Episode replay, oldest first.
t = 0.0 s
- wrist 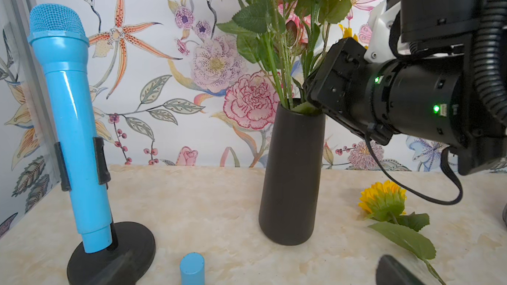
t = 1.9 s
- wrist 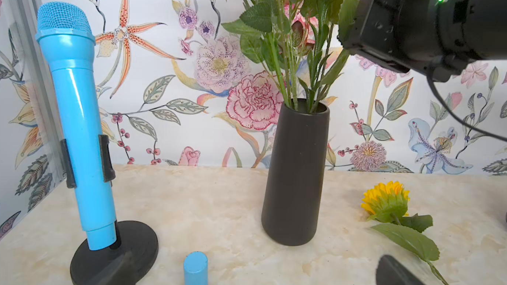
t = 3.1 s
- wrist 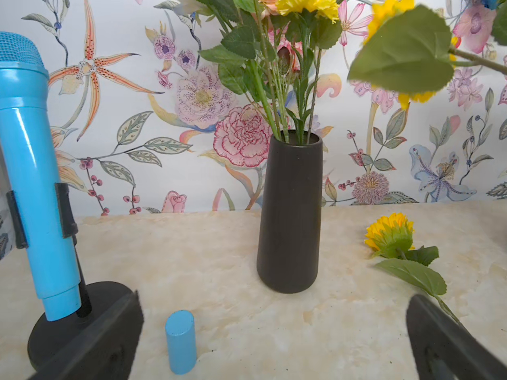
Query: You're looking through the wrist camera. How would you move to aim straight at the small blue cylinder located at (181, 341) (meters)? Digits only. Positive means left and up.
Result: 0.097, -0.197
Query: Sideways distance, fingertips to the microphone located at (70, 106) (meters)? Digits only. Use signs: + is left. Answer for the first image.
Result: 0.183
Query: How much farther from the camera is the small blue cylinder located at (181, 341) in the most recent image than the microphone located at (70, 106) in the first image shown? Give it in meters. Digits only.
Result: 0.037
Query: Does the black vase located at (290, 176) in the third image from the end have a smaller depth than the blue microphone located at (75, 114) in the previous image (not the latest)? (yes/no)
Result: No
